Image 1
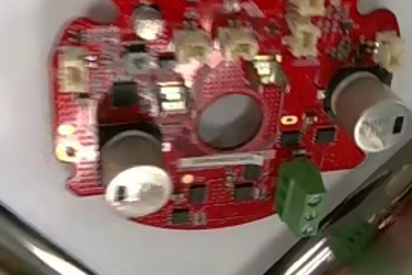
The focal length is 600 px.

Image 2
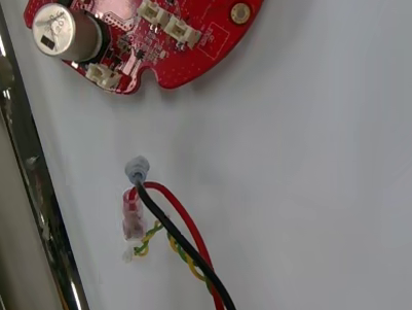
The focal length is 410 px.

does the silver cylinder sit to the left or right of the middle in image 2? Left.
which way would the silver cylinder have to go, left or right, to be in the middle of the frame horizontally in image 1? Right.
